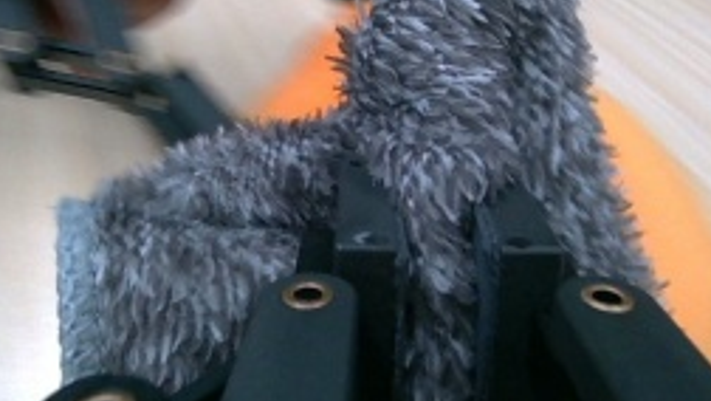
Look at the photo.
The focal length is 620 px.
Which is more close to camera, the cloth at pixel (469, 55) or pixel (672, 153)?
the cloth at pixel (469, 55)

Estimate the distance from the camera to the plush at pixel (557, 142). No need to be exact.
9 cm

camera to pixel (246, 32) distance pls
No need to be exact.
33 cm

